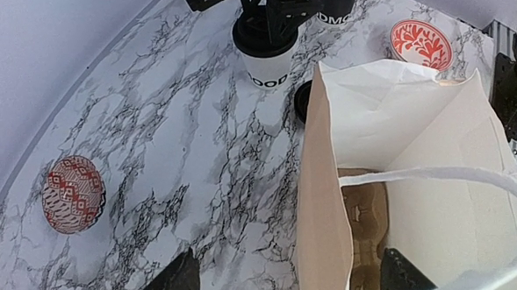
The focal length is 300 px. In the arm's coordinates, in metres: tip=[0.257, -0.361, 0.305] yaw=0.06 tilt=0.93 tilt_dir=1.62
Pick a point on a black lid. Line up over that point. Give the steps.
Black lid: at (250, 32)
Spot straight below the gripper: (286, 264)
Error right in the picture ~ -0.045 m
Error up in the picture ~ 0.275 m
Picture right, in the arm's axes = (cos(yaw), sin(yaw)) = (cos(0.06), sin(0.06)) = (0.998, 0.060)
Picture up, in the arm's axes = (-sin(yaw), cos(yaw)) = (-0.060, 0.998)
Move = error right * picture right + error up * picture up = -0.045 * (0.998, 0.060) + 0.275 * (-0.060, 0.998) = (-0.061, 0.272) m
New position = tip + move = (0.257, -0.361) + (-0.061, 0.272) = (0.196, -0.089) m
Distance to move = sqrt((-0.061)**2 + 0.272**2) = 0.279 m
Lined up to begin with (within 0.02 m)? 0.279 >= 0.02, so no
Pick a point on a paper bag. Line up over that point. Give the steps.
Paper bag: at (383, 116)
Spot straight below the gripper: (286, 264)
Error right in the picture ~ 0.072 m
Error up in the picture ~ 0.103 m
Picture right, in the arm's axes = (cos(yaw), sin(yaw)) = (cos(0.06), sin(0.06)) = (0.998, 0.060)
Picture up, in the arm's axes = (-sin(yaw), cos(yaw)) = (-0.060, 0.998)
Move = error right * picture right + error up * picture up = 0.072 * (0.998, 0.060) + 0.103 * (-0.060, 0.998) = (0.066, 0.107) m
New position = tip + move = (0.257, -0.361) + (0.066, 0.107) = (0.323, -0.254) m
Distance to move = sqrt(0.066**2 + 0.107**2) = 0.126 m
Lined up to begin with (within 0.02 m)? 0.126 >= 0.02, so no
